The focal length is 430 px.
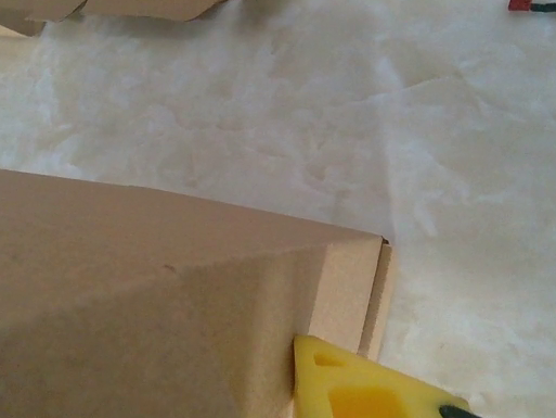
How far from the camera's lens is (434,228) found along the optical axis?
0.23 metres

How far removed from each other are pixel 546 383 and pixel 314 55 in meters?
0.22

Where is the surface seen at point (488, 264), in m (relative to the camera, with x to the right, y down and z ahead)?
(0.104, 0.027, 0.215)

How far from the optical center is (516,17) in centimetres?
24.5

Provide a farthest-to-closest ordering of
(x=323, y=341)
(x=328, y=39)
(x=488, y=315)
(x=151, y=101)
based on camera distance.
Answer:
(x=151, y=101) → (x=328, y=39) → (x=488, y=315) → (x=323, y=341)

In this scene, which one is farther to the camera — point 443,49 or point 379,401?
point 443,49

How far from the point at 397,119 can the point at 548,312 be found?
0.408 ft

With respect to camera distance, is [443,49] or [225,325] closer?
[225,325]

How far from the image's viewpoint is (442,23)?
0.26 meters

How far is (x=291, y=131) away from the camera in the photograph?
27.2cm

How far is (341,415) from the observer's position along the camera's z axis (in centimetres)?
7.3

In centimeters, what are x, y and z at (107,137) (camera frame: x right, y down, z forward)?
(-13.2, -5.5, 32.3)

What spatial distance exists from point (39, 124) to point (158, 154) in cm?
13.3

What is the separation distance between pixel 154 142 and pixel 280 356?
0.818ft

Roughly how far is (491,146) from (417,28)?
3.49 inches

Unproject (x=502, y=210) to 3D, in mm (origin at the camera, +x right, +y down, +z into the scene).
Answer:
(114, 1, 220)

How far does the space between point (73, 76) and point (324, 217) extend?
0.847 ft

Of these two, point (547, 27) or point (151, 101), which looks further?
point (151, 101)

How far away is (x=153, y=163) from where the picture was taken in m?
0.30

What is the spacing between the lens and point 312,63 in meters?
0.28

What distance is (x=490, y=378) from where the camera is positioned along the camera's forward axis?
0.661ft

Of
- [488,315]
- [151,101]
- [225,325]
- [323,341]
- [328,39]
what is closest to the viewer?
[225,325]

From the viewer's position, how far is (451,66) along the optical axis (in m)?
0.25
